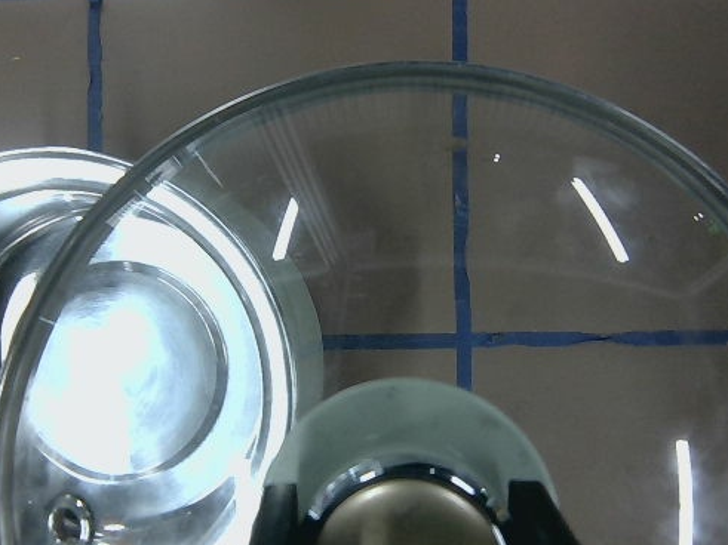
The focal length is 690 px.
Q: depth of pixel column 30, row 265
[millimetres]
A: 401 mm.
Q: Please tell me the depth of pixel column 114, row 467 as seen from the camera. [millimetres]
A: 370 mm.
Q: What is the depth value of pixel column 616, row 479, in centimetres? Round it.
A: 45 cm.
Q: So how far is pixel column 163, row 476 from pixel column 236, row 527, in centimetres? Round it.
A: 5 cm.
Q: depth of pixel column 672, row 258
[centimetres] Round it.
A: 43 cm.
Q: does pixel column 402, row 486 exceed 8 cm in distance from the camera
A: Yes.
